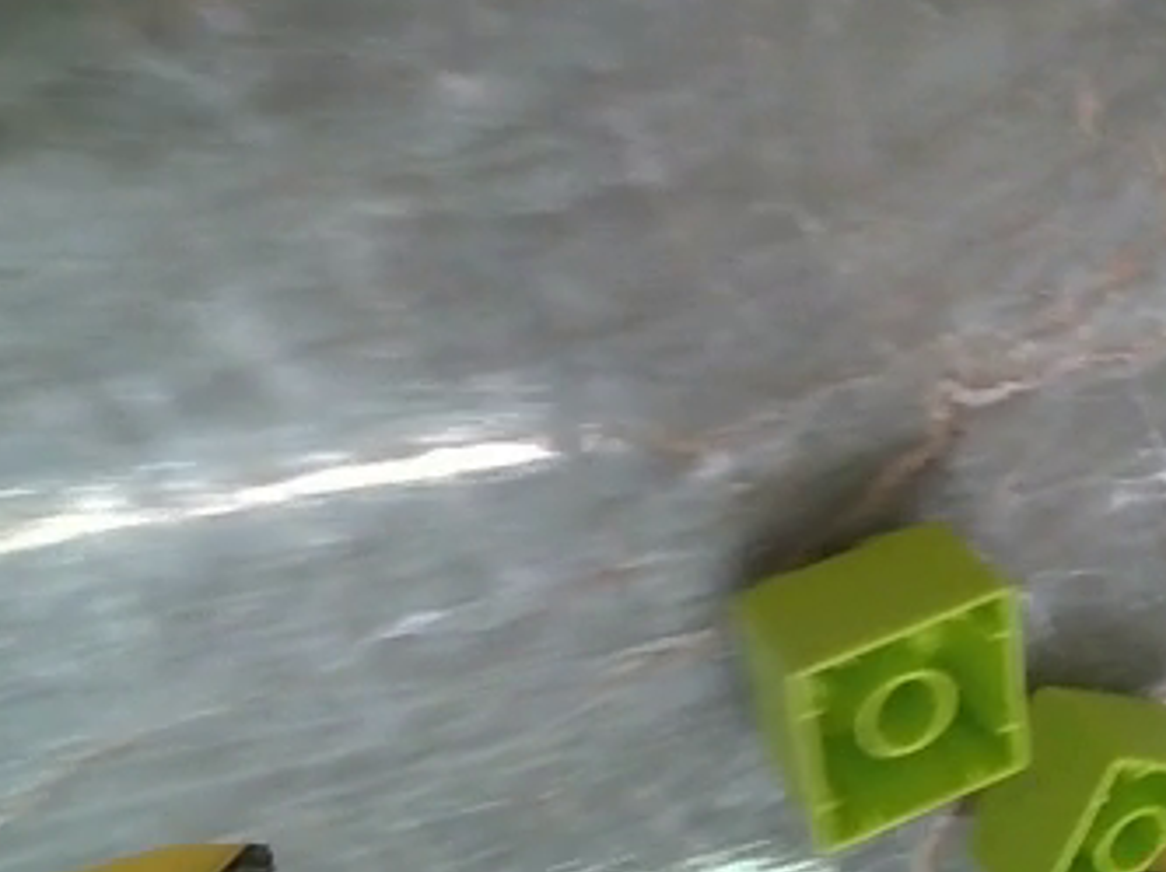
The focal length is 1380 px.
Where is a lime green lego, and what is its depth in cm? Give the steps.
Position in the image: (884, 649)
Opposite edges: (847, 552), (947, 802)
Size in pixels = sqrt((947 - 847)**2 + (802 - 552)**2) = 269 px
Actual size ~ 3.7 cm
Distance from the camera = focal length * actual size / size in pixels = 1380 * 3.7 / 269 = 19.0 cm
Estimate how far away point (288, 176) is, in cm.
14.6
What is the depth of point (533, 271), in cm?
16.0
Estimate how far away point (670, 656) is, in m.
0.190
